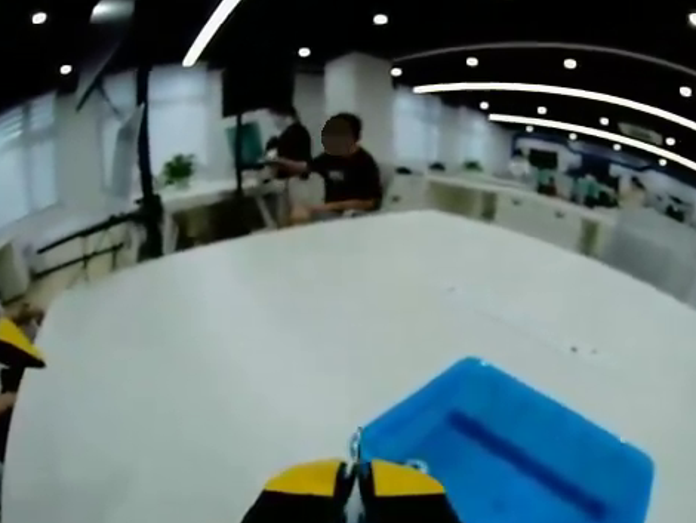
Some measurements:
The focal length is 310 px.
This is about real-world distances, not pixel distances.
range the spot at (428, 147) to the spot at (535, 258) ... 4.69 metres.
Euclidean the spot at (379, 491)–the spot at (258, 184) ... 2.23 metres.
viewer distance to the spot at (301, 89) ... 4.01 metres.
